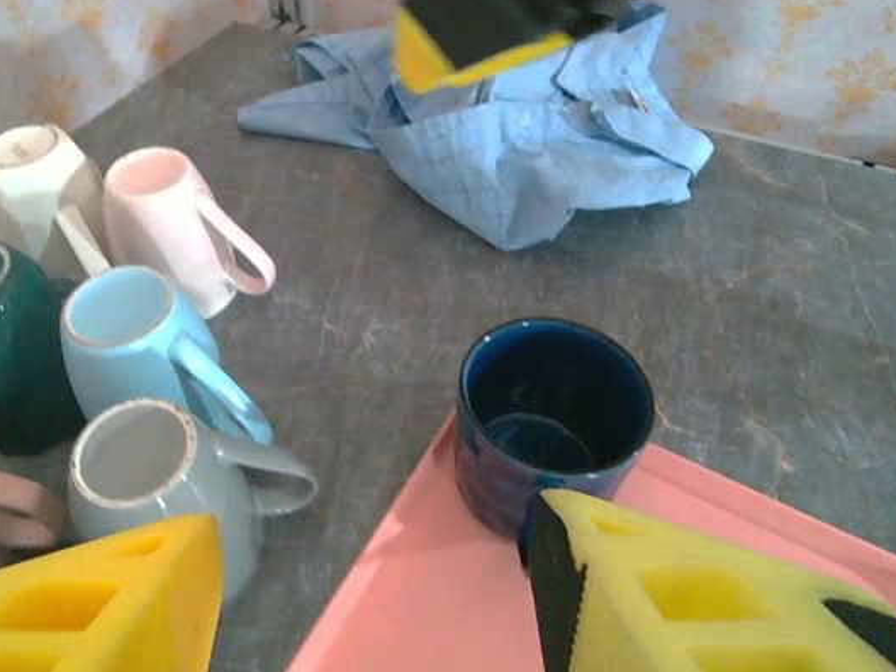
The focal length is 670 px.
(1) A speaker who always confuses left and right asks for 'the right one' of the light blue mug at <138, 341> and the navy mug at <555, 409> in this picture. Which do they actually want, the navy mug at <555, 409> or the light blue mug at <138, 341>?
Solution: The light blue mug
(2) If the image were rotated 180 degrees in its own plane, which side of the light blue mug at <138, 341> would the navy mug at <555, 409> be on, left or right?
Solution: Left
